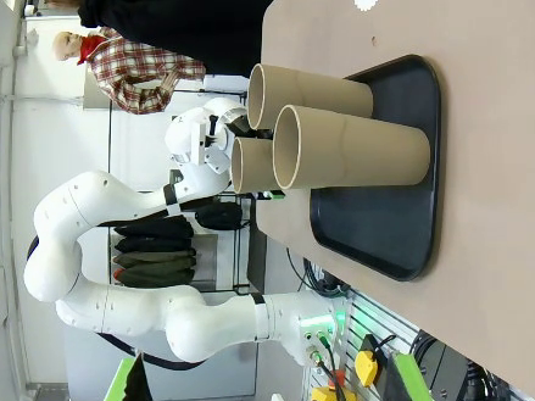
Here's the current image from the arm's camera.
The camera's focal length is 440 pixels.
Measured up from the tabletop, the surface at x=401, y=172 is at 4 cm.
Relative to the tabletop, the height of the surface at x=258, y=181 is 13 cm.
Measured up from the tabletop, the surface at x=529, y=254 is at 0 cm.
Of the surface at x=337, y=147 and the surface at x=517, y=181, the surface at x=337, y=147 is higher.
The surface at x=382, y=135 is 7 cm above the tabletop.
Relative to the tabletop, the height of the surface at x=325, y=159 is 13 cm.
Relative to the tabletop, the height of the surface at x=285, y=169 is 15 cm.
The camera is 30 cm above the tabletop.
